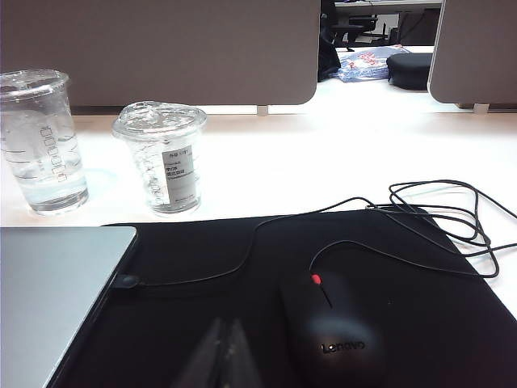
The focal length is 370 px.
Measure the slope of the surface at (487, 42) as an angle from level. 85 deg.
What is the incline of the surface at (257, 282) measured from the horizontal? 0 deg.
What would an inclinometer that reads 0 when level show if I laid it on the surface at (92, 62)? 85 deg.
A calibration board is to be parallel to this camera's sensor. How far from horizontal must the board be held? 60 deg.
